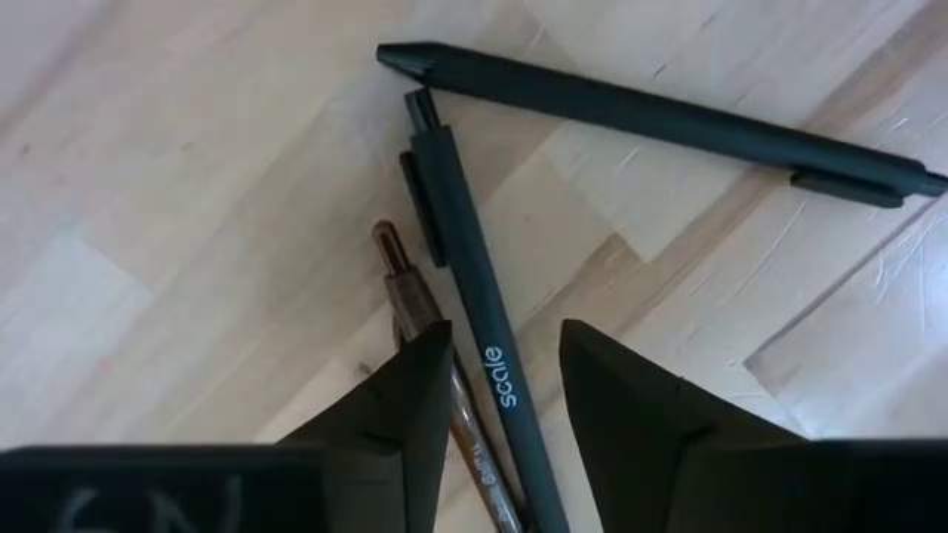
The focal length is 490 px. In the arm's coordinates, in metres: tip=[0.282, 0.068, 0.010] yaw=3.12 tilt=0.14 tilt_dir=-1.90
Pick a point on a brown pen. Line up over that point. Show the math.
Brown pen: pixel (409, 293)
Spot straight below the gripper: (510, 325)
Offset right in the image ~ -0.024 m
Offset up in the image ~ 0.009 m
Image right, in the arm's axes = (cos(yaw), sin(yaw)) = (cos(3.12), sin(3.12)) = (-1.000, 0.022)
Image up, in the arm's axes = (-sin(yaw), cos(yaw)) = (-0.022, -1.000)
Move = offset right * image right + offset up * image up = -0.024 * (-1.000, 0.022) + 0.009 * (-0.022, -1.000) = (0.024, -0.010) m
Target = tip + move = (0.282, 0.068) + (0.024, -0.010) = (0.306, 0.058) m
Length of the move = sqrt(0.024**2 + (-0.010)**2) = 0.026 m
Lined up to begin with (within 0.02 m)? 0.026 >= 0.02, so no
